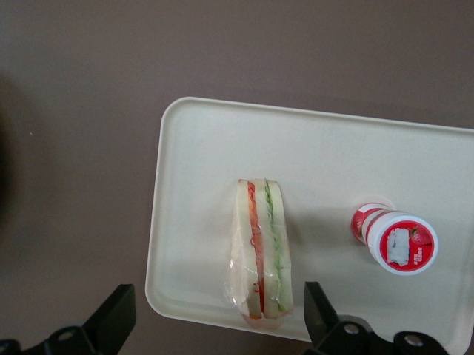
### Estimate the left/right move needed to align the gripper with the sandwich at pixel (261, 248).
right by 3 cm

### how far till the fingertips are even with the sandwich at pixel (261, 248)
approx. 10 cm

